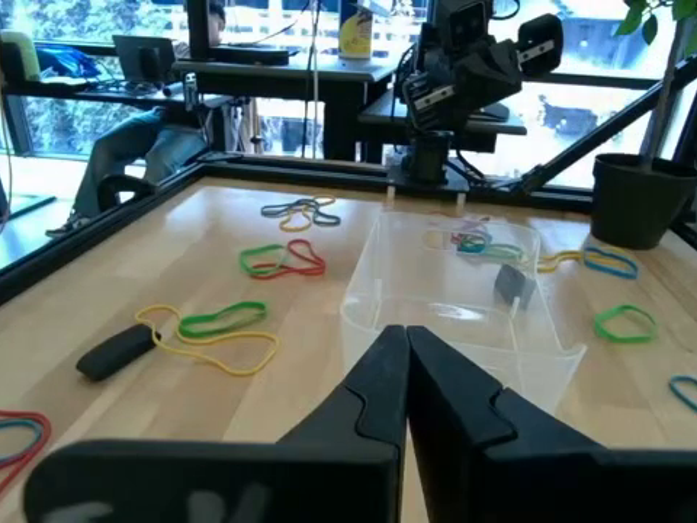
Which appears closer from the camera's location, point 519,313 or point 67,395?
point 67,395

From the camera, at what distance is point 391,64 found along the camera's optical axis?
1.188 metres

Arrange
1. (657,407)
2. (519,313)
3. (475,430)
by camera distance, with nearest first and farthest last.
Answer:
(475,430), (657,407), (519,313)

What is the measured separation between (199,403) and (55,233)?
9.896 feet

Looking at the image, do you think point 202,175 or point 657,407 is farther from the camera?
point 202,175

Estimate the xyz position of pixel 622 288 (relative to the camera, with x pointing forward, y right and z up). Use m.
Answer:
(0.494, 0.290, -0.028)

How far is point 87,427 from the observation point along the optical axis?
0.935 ft

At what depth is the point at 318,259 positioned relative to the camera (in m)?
0.515

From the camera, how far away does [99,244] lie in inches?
20.44

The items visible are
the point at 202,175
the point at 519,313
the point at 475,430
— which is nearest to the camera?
the point at 475,430

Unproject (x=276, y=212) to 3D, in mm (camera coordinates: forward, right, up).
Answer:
(635, -97, 65)

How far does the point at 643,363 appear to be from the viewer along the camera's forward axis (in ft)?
1.226

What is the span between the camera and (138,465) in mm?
35

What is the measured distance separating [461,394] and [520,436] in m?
0.014

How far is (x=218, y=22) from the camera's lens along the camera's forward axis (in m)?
1.156

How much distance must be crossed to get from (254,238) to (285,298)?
0.142m

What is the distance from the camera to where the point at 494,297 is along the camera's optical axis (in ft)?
1.450

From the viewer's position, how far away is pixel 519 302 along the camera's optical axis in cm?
42.4

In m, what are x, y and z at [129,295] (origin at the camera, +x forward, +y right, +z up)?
(0.425, -0.198, -0.031)

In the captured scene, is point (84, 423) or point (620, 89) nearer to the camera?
point (84, 423)

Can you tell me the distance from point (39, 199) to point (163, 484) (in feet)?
12.659

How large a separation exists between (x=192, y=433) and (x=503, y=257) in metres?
0.301

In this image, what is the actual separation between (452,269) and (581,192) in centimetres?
42.4
